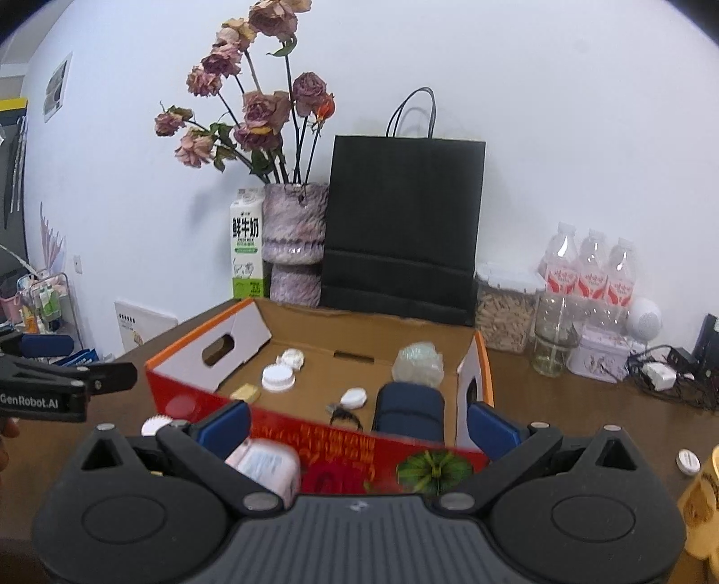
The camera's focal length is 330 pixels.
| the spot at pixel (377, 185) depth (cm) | 50.1 |
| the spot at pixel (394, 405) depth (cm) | 32.7 |
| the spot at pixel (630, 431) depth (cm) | 31.9 |
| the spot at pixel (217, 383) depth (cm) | 37.8 |
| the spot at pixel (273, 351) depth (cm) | 48.0 |
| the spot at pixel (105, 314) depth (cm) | 115.1 |
